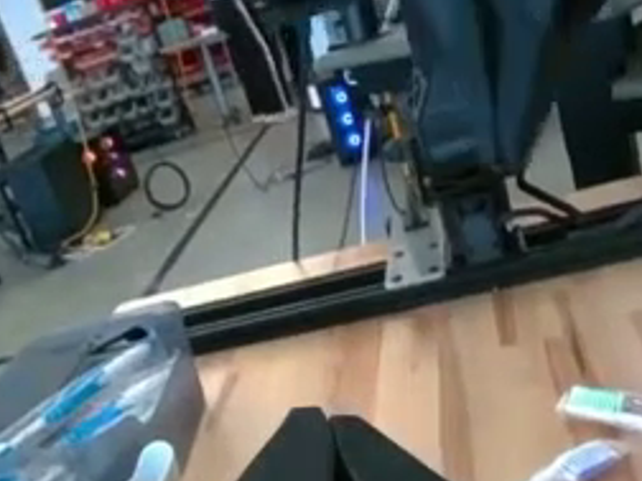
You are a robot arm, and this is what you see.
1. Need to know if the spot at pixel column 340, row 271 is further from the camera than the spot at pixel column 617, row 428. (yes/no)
yes
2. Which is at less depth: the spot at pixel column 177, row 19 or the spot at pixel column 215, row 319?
Going with the spot at pixel column 215, row 319.
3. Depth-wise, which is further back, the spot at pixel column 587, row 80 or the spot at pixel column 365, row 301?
I think the spot at pixel column 587, row 80.
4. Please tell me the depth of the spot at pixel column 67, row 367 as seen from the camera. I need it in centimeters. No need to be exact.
63 centimetres.
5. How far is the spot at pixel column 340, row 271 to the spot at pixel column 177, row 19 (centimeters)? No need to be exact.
Looks like 474 centimetres.
